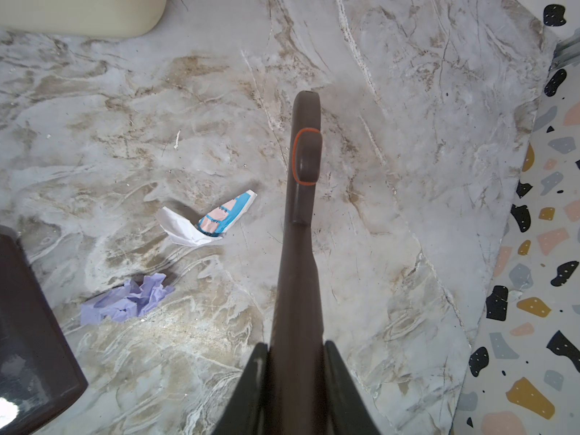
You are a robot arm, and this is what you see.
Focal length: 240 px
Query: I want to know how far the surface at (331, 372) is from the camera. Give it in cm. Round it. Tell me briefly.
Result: Roughly 8 centimeters.
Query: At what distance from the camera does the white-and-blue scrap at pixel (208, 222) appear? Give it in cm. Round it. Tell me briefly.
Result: Maybe 27 centimeters.
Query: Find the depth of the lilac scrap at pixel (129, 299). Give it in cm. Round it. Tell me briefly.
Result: Estimated at 25 centimeters.
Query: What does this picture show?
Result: A view down onto a marbled surface with a crumpled lilac scrap, a white-and-blue scrap, a long brown handle-like object, parts of a dark brown item and a cream item at the edges, and a speckled terrazzo-patterned area on the right.
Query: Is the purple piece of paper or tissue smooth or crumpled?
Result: It is crumpled.
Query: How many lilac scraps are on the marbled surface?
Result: There is one lilac scrap.
